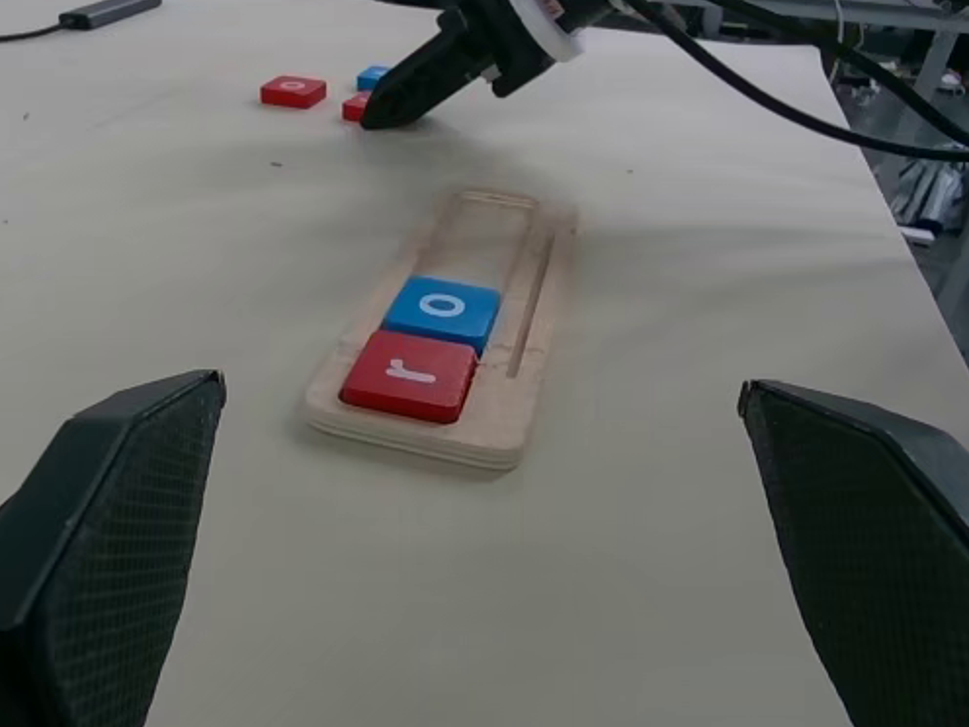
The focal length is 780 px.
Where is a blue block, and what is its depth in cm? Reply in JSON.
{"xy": [436, 309], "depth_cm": 26.7}
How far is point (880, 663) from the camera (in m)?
0.072
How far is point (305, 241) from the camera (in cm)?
34.5
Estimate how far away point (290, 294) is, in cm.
30.6
